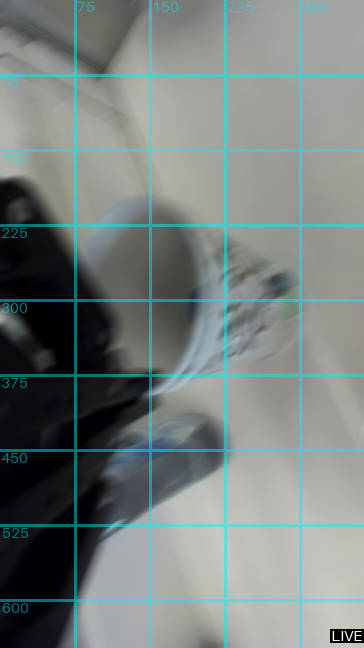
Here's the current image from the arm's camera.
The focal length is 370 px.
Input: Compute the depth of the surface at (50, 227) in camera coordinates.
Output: 9cm.
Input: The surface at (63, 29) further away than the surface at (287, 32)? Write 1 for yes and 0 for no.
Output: 1
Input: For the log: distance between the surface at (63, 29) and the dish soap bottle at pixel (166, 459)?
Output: 39cm.
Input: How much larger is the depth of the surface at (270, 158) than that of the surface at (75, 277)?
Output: 17cm.
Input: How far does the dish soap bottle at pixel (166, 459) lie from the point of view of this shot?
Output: 26cm.
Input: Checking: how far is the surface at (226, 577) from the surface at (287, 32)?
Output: 43cm.
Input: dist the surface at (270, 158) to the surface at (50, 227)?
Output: 23cm.
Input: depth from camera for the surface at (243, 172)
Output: 29cm.
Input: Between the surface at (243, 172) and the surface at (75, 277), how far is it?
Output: 23cm.
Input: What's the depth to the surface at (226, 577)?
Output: 31cm.
